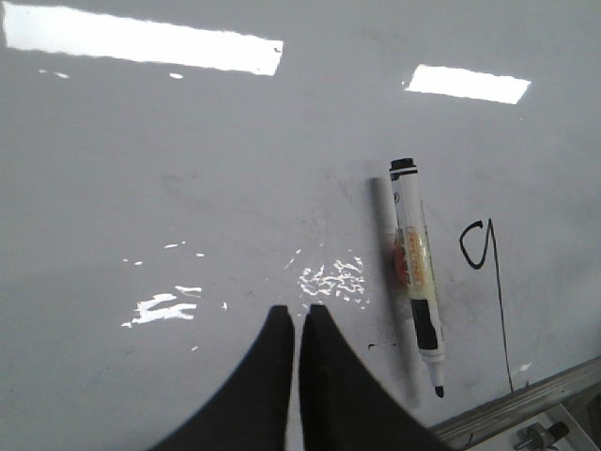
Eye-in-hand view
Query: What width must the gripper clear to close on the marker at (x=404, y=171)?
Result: 0.014 m.
